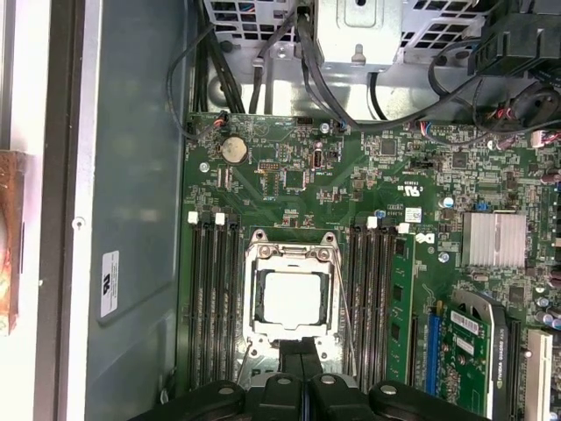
Relative to the camera, is the spot at [88, 188] farther off than the board near [289, 188]?
1) Yes 2) No
2) No
How far from the camera would you say the lowered cpu cover near [252, 293] is?
1) 10.8 inches 2) 6.2 inches
1) 10.8 inches
What's the z-distance of the spot at [548, 219] from the camera?
1) 11.0 inches 2) 21.1 inches 3) 78.2 inches 4) 40.6 inches
1) 11.0 inches
The spot at [216, 48] — depth?
1) 5.5 inches 2) 11.0 inches
2) 11.0 inches
The spot at [458, 41]: more than 8 inches from the lens or not?
1) Yes 2) No
1) Yes
Estimate the camera's range to the spot at [31, 233].
1) 23.4 inches 2) 16.5 inches 3) 11.7 inches
3) 11.7 inches
what depth is the spot at [370, 276] at
1) 5.0 inches 2) 10.8 inches 3) 23.4 inches
2) 10.8 inches
